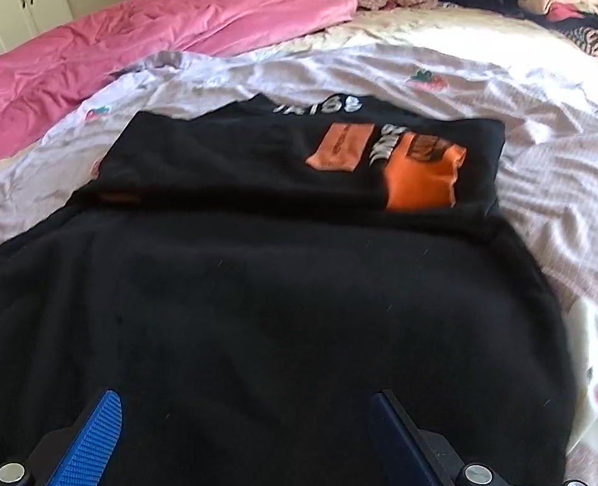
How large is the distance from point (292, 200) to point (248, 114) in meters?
0.200

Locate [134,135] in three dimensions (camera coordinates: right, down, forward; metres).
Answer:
(-0.175, -0.123, 0.386)

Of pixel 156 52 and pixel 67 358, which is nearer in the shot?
pixel 67 358

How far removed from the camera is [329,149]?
32.2 centimetres

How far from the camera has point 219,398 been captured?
164 millimetres

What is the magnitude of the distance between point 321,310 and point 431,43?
0.817m

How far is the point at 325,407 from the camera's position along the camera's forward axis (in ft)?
0.510

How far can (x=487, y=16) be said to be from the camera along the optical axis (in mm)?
1230

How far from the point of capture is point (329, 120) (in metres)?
0.376

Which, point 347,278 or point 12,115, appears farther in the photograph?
point 12,115

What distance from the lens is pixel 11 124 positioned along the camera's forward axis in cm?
68.6

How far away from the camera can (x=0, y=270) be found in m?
0.249

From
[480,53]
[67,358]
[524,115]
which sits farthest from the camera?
[480,53]

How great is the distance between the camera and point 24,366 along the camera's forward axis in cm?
18.3

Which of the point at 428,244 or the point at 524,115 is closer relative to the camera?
the point at 428,244

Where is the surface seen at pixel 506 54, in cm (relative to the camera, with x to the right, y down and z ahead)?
(46.2, -42.2, 68.4)

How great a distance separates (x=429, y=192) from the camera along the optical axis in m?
0.251

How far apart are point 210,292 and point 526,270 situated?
178 millimetres

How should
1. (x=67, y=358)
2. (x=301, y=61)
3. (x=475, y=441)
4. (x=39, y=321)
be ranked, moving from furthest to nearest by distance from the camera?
(x=301, y=61)
(x=39, y=321)
(x=67, y=358)
(x=475, y=441)

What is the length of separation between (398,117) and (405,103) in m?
0.063

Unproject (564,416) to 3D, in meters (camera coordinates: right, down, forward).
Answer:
(0.115, 0.066, 0.122)

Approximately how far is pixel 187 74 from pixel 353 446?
716 millimetres

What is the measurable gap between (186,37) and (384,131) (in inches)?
30.42
